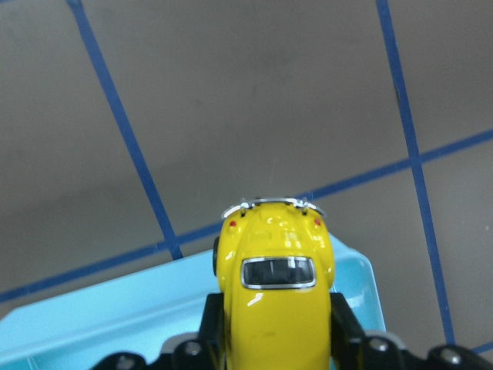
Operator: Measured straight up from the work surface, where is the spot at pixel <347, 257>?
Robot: Its height is 3.8 inches.
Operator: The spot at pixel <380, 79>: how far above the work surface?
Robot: Its height is 0.0 inches.
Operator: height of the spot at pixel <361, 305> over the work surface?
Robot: Its height is 2.7 inches.
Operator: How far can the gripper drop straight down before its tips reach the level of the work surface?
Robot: I'd estimate 6.8 inches.
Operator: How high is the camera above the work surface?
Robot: It's 12.3 inches up.
